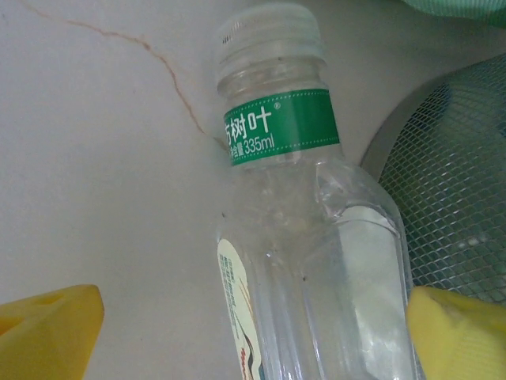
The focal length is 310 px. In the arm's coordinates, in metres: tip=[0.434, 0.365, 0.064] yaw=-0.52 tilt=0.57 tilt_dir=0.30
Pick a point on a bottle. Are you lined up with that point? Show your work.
Bottle: at (313, 253)
Where the gripper would land: (255, 301)
Offset right in the picture ≈ 0.016 m
Offset up in the picture ≈ 0.014 m
Picture right, in the arm's axes = (cos(yaw), sin(yaw)) = (cos(-0.52), sin(-0.52)) = (0.868, -0.497)
Picture up, in the arm's axes = (-sin(yaw), cos(yaw)) = (0.497, 0.868)
Move = offset right × picture right + offset up × picture up = 0.016 × (0.868, -0.497) + 0.014 × (0.497, 0.868) = (0.021, 0.004) m
Goal = tip + move = (0.434, 0.365) + (0.021, 0.004) = (0.455, 0.369) m
Length of the move = √(0.021² + 0.004²) = 0.021 m
Lined up (within 0.02 m)? 0.021 ≥ 0.02, so no
